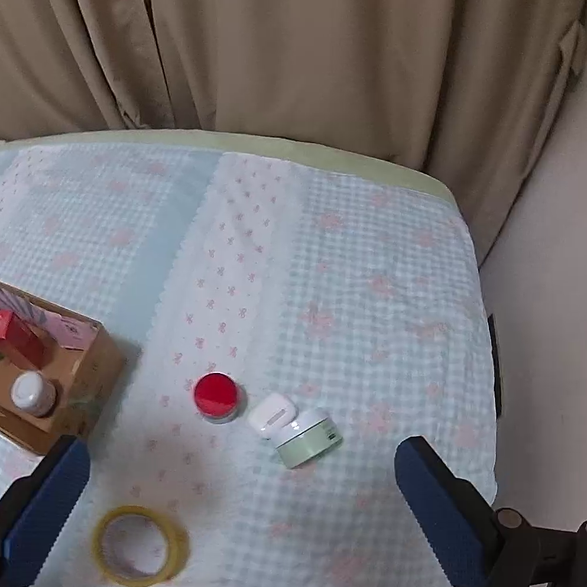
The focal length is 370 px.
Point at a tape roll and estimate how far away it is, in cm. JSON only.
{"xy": [122, 571], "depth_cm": 31.0}
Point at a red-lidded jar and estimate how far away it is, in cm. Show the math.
Location: (214, 392)
Edge pixels: (216, 373), (216, 422)
Size in pixels = 422 - 373 = 49 px
Actual size ≈ 5.6 cm
Distance from the camera = focal length * actual size / size in pixels = 370 * 5.6 / 49 = 42.3 cm
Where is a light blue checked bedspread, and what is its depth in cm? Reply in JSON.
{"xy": [332, 291], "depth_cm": 50.2}
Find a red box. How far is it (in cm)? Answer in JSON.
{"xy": [7, 331], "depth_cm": 38.9}
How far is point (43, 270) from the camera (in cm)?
54.0
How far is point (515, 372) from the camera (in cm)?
53.3
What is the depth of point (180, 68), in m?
0.677
